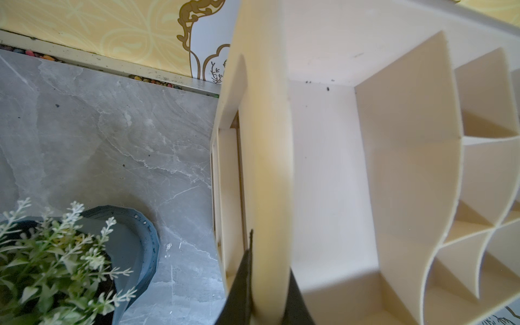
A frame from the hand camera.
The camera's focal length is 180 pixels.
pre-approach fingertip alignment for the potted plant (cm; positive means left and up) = 14.4, -4.1
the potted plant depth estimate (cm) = 12.9
